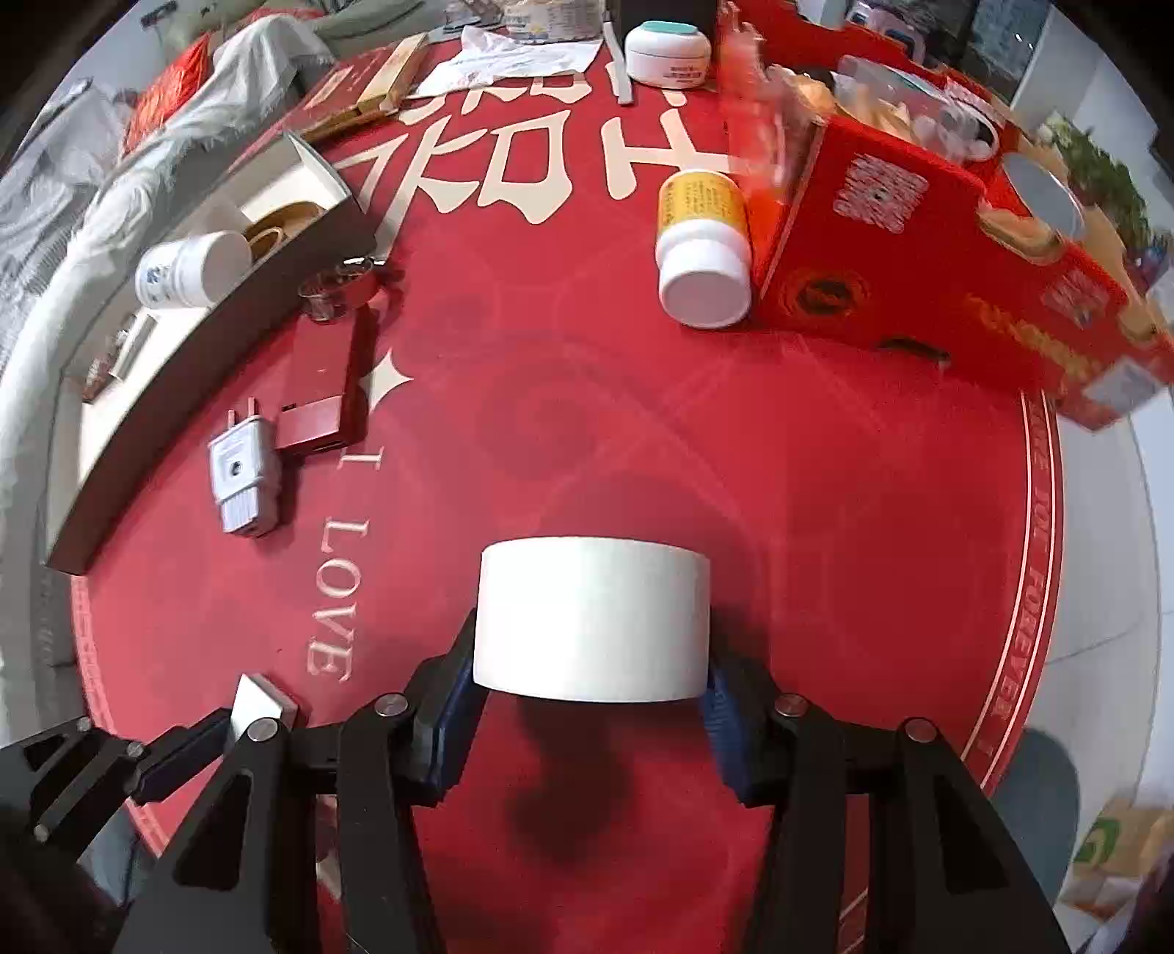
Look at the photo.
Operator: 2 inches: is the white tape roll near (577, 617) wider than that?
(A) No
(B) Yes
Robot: A
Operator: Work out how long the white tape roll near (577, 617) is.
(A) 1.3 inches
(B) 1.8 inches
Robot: B
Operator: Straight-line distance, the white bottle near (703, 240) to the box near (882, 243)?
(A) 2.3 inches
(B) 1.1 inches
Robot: A
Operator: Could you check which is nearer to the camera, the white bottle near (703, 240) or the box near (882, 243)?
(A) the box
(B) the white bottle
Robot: A
